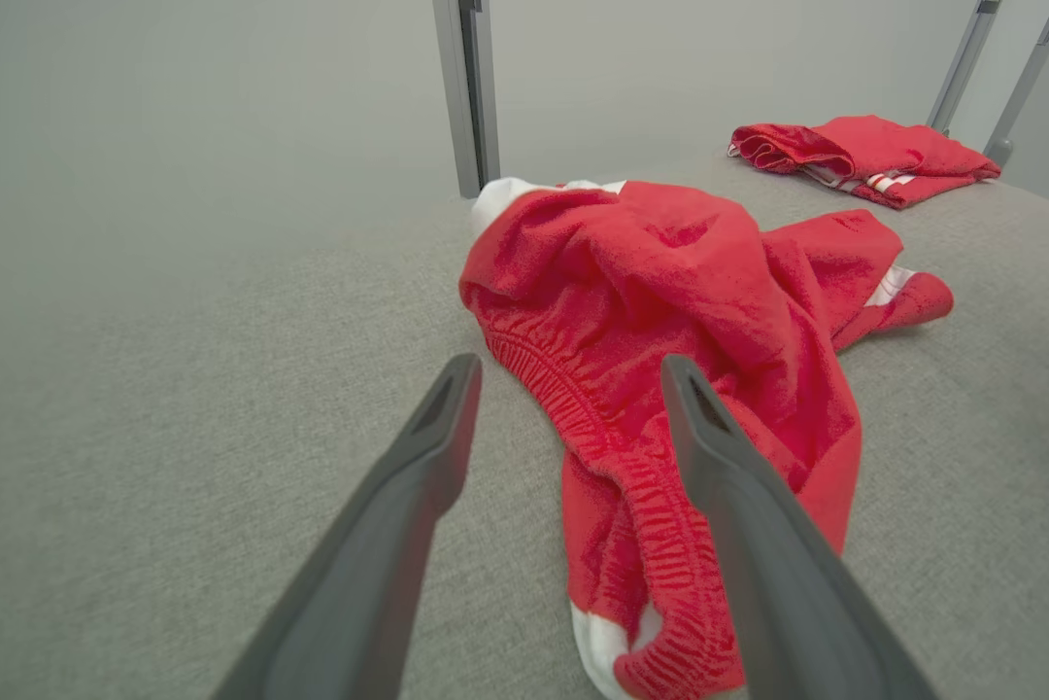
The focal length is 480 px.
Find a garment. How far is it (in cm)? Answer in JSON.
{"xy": [895, 163], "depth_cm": 39.4}
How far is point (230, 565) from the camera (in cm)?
15.7
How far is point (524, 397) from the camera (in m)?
0.213
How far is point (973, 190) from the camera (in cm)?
42.4
